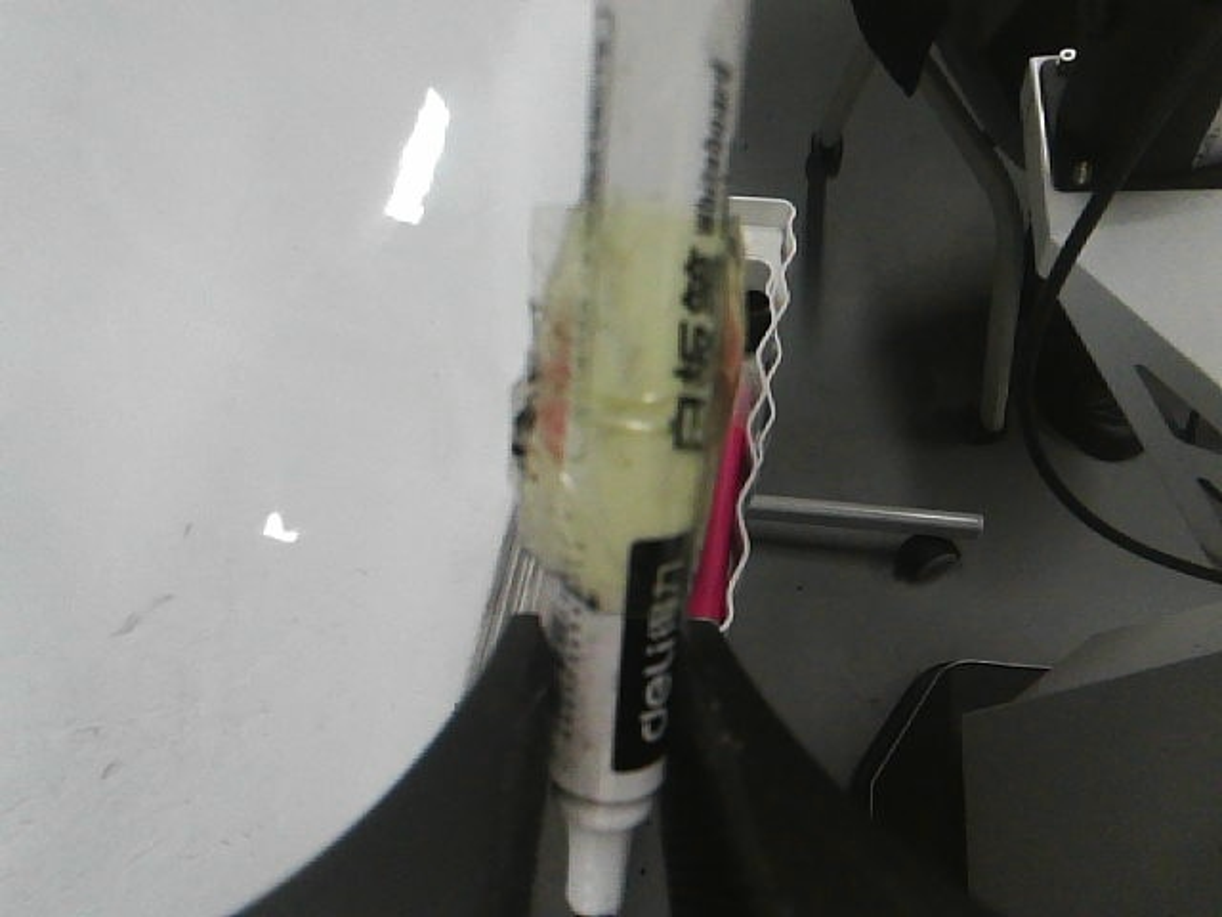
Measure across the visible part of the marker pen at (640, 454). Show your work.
Physical span ≈ 1.9 cm
Opposite edges: (526, 440), (709, 463)
Span in pixels = √((709 − 526)² + (463 − 440)²) = 184 px
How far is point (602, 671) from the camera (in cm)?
9.5
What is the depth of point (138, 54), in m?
0.22
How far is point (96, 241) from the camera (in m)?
0.20
